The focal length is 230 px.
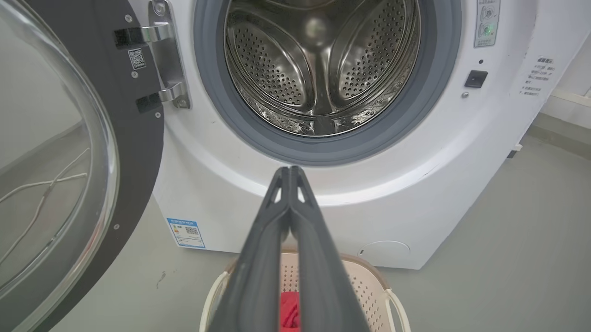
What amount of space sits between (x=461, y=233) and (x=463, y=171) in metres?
0.426

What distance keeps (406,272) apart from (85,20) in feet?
2.336

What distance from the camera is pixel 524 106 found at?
0.283 metres

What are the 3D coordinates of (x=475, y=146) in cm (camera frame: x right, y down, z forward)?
(26.4, -1.8, 32.3)

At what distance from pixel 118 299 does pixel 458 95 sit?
0.741 meters

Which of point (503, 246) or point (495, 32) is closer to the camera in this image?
point (495, 32)

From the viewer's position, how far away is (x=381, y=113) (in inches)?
15.41

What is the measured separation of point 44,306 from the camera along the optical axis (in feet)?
0.532

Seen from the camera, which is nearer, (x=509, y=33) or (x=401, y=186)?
(x=509, y=33)

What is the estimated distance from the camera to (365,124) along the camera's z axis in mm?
410

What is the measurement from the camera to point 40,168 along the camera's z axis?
0.214 m

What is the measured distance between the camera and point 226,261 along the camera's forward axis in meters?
0.555

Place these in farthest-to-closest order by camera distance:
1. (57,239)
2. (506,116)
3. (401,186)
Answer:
1. (401,186)
2. (506,116)
3. (57,239)

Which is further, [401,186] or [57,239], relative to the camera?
[401,186]

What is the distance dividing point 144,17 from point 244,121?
0.582ft

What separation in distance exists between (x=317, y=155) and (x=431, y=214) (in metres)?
0.241

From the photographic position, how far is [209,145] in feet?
1.258

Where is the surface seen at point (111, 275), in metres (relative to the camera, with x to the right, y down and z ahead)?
(-0.427, 0.273, 0.516)

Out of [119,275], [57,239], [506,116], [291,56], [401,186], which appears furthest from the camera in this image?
[291,56]

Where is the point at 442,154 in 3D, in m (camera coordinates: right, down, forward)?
(0.230, -0.007, 0.347)

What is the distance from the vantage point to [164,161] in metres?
0.387

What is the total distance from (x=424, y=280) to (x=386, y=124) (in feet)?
1.393

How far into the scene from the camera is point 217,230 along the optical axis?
49.5cm
